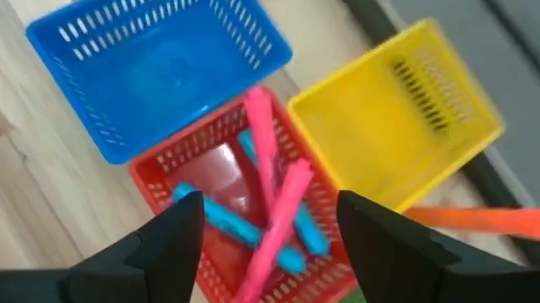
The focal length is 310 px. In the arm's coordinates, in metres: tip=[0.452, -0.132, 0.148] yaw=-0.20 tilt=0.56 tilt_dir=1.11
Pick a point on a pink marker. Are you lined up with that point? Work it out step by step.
Pink marker: pixel (298, 176)
Where the gripper would land: (223, 201)
Error right in the image ~ 0.046 m
Error up in the image ~ 0.018 m
Image right, in the arm's axes = (cos(yaw), sin(yaw)) = (cos(-0.20), sin(-0.20)) = (0.980, -0.199)
Image up, in the arm's axes = (-sin(yaw), cos(yaw)) = (0.199, 0.980)
Move = error right * image right + error up * image up = 0.046 * (0.980, -0.199) + 0.018 * (0.199, 0.980) = (0.049, 0.008) m
Goal = tip + move = (0.452, -0.132) + (0.049, 0.008) = (0.501, -0.124) m
Length of the move = sqrt(0.049**2 + 0.008**2) = 0.050 m
Lined up (within 0.02 m)? 0.050 >= 0.02, so no
